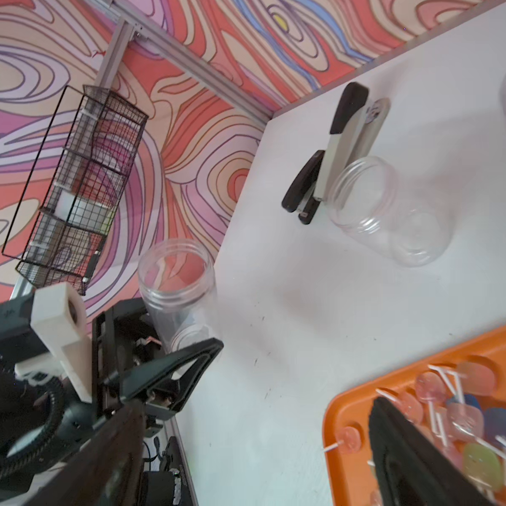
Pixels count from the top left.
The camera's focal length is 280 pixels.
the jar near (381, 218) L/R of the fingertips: Right
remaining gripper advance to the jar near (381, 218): 167 millimetres
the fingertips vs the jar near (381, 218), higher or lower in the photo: Lower
